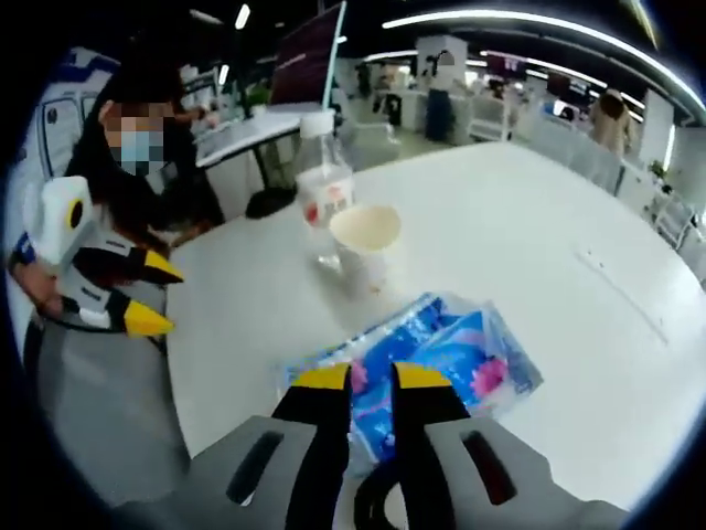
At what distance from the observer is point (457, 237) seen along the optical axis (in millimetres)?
314

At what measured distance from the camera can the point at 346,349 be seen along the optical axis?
0.19 meters

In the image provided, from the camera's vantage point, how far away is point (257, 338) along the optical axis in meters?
0.22

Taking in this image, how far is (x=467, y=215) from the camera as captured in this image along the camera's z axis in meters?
0.35

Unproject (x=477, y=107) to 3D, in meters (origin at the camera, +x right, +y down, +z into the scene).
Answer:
(1.299, -1.739, 2.027)

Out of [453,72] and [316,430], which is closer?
[316,430]

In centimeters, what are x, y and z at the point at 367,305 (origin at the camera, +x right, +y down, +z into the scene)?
(0.5, 4.8, 24.3)

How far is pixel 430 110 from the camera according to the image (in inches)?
109.72

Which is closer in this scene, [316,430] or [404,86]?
[316,430]

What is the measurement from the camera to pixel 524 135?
273.4 centimetres

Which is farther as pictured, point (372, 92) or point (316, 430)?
point (372, 92)

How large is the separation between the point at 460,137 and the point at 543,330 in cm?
344.5

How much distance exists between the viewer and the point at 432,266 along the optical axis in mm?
278

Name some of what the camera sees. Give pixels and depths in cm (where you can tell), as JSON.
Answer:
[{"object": "packet", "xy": [441, 359], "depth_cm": 16.1}, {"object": "cup", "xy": [364, 237], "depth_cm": 20.4}, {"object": "seated person", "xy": [143, 166]}]

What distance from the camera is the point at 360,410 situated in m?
0.14

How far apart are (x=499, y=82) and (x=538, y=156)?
2138 mm

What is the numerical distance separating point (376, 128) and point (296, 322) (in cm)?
167.0

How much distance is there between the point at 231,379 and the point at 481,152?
0.79 metres
